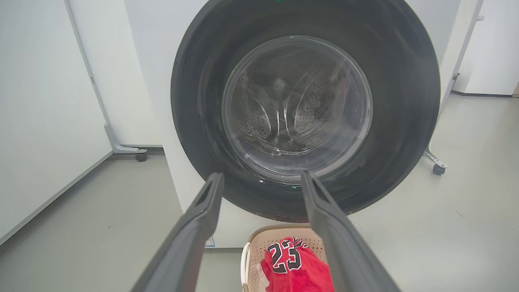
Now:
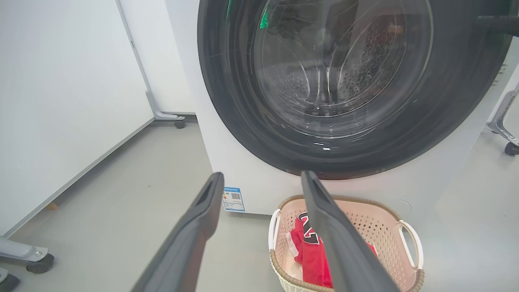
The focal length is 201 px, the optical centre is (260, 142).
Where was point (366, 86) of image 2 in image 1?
[319, 123]
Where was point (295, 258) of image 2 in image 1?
[266, 288]
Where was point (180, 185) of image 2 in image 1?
[143, 223]
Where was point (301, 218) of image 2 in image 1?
[269, 250]
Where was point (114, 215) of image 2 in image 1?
[68, 264]
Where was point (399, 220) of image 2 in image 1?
hidden
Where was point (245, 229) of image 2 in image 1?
[216, 265]
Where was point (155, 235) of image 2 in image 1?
[117, 283]
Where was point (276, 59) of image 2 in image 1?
[241, 102]
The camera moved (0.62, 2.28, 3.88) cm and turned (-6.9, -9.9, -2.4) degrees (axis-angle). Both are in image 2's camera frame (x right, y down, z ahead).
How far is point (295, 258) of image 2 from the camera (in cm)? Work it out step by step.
Same point in image 1: (266, 288)
Lens distortion: small
With the camera's turn undone = (266, 288) rotated by (6.9, 9.9, 2.4) degrees = (294, 257)
Disparity in x = 294 - 295 = -1 px, too small to triangulate
Estimated depth: about 44.1 cm
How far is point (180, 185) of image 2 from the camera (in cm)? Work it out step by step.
Same point in image 1: (143, 223)
Lens distortion: small
With the camera's turn undone = (143, 223) rotated by (6.9, 9.9, 2.4) degrees = (187, 187)
Disparity in x = 187 - 180 = 7 px, too small to triangulate
Estimated depth: about 73.9 cm
